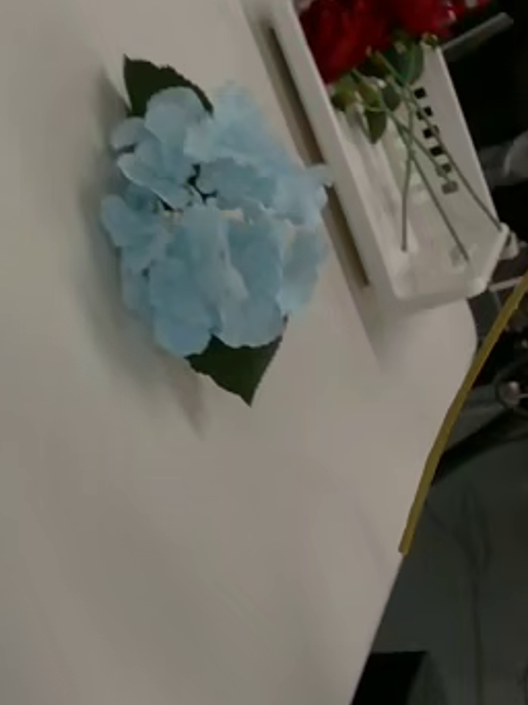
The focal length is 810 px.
depth of the red flowers at 374,25: 32.8 in
the surface at 460,697 depth: 114.7 in
